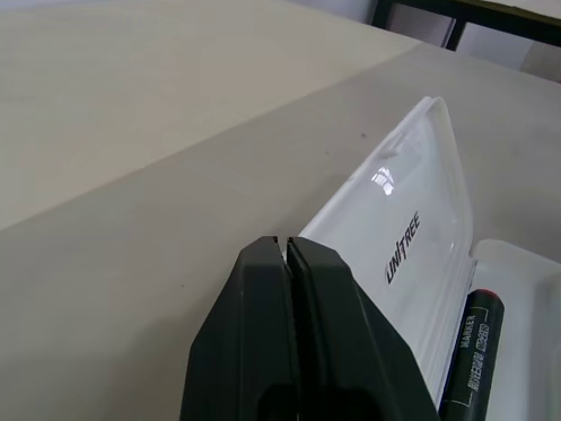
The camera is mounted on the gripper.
How far off is pixel (50, 136) from whoever took this picture?
a: 29 cm b: 21 cm
Answer: a
From the camera's point of view, is pixel (159, 160) or pixel (515, 344) farther away?
a: pixel (515, 344) b: pixel (159, 160)
Answer: b
From where this photo was taken, how far away is pixel (548, 342)?
a: 11 cm b: 4 cm c: 20 cm d: 6 cm
Answer: c
what's the real distance pixel (159, 160) to pixel (42, 230)
a: 9 cm b: 5 cm
Answer: a
Going by depth from the camera, is pixel (44, 220) the nearer one relative to pixel (287, 121)?
a: No b: Yes
Answer: b
Give me the depth of pixel (42, 230).
a: 37 cm b: 13 cm c: 22 cm d: 8 cm
Answer: c
Work out how far pixel (287, 121) is from pixel (515, 344).
a: 50 cm b: 24 cm
Answer: b
